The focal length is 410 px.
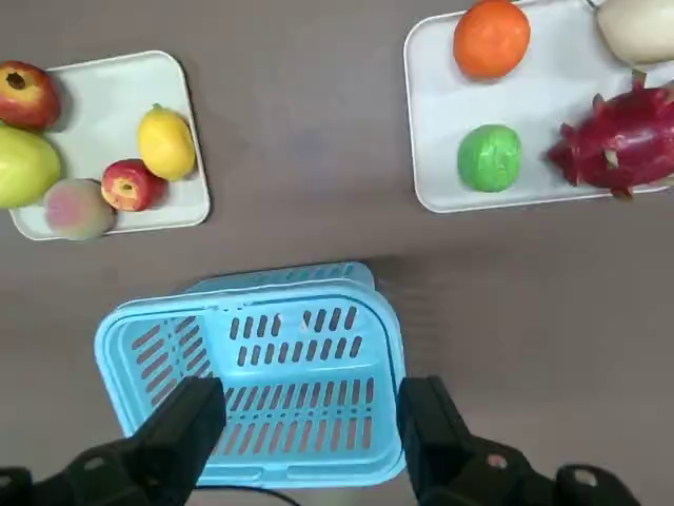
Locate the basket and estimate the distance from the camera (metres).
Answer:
[262, 370], 0.618 metres

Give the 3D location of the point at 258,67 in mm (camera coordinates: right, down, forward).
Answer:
(-99, -229, 491)

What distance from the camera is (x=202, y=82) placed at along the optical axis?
0.504 m

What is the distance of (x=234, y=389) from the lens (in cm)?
60.5

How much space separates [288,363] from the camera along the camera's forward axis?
0.609 m

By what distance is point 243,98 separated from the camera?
504mm

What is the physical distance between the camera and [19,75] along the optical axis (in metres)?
0.467

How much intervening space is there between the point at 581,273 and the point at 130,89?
62.2 cm

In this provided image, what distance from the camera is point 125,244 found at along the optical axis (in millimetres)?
585

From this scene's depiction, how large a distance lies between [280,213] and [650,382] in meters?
0.546

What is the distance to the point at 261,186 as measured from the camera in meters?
0.534

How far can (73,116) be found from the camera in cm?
53.7

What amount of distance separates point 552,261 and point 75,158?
650mm

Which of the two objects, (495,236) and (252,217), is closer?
(495,236)

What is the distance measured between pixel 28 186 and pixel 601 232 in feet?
2.357

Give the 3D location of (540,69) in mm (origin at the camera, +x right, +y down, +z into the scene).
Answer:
(224, -211, 452)

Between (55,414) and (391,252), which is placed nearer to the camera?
(391,252)

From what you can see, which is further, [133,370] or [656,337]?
[656,337]
